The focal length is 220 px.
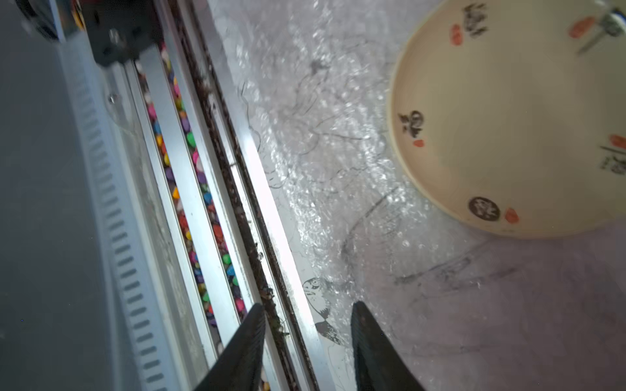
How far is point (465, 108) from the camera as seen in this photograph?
0.153m

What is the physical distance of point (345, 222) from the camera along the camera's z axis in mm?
167

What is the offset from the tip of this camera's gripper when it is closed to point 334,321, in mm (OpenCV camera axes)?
(19, 41, 71)

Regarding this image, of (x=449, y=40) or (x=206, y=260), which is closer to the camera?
(x=449, y=40)

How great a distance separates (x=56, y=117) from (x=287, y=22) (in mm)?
252

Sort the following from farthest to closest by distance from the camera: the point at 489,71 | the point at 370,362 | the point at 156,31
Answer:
the point at 156,31
the point at 489,71
the point at 370,362

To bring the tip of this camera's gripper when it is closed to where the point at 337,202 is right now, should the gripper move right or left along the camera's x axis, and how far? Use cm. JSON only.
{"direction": "right", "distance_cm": 2.2}

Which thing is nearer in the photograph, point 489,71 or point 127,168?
point 489,71

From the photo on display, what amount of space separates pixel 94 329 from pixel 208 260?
0.436 ft

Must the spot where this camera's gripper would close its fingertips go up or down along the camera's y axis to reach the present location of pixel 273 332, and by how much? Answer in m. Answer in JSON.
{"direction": "down", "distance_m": 0.058}

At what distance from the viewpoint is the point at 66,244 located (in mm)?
215

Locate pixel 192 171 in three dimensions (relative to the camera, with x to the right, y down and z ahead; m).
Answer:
(-0.102, -0.017, 0.194)

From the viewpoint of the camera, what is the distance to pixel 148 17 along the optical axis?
0.648 feet

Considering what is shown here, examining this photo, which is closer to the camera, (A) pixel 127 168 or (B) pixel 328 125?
(B) pixel 328 125

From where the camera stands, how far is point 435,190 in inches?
5.69

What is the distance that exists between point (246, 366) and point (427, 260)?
13.4cm

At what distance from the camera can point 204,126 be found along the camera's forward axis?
200mm

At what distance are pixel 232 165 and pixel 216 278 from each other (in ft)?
0.303

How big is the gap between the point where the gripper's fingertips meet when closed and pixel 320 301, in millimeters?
79

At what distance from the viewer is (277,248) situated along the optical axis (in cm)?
18.4

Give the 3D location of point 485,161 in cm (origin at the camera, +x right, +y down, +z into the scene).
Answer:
(12.1, -1.9, 14.9)

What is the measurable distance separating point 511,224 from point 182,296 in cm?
25.0

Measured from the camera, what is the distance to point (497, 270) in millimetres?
146

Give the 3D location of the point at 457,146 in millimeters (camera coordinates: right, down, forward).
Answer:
(105, -30, 153)

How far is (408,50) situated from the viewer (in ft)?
0.491

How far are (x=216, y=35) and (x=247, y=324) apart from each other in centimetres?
21.9

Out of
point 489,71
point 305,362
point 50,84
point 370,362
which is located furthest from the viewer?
point 50,84
